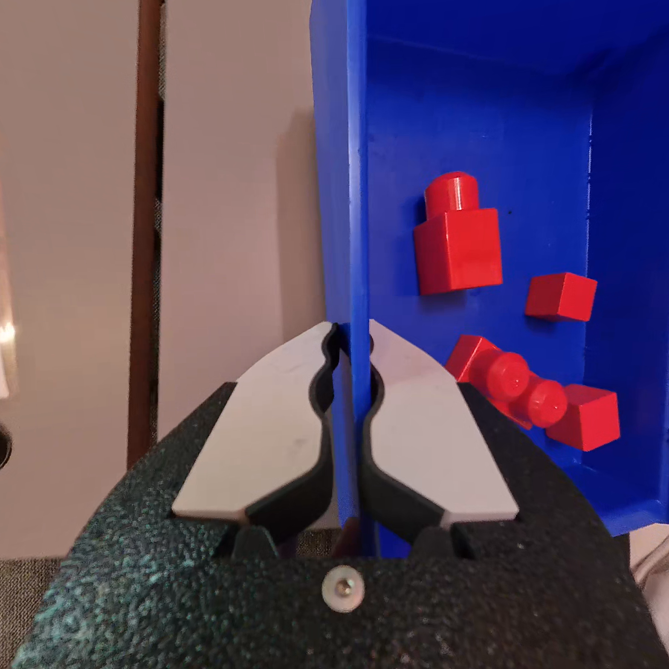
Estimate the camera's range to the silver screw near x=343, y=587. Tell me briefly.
Maybe 1.9 inches.
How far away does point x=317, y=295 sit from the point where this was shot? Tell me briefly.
8.7 inches, roughly.
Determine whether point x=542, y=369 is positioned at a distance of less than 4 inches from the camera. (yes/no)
no
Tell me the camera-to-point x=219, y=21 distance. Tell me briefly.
I'd estimate 8.7 inches.
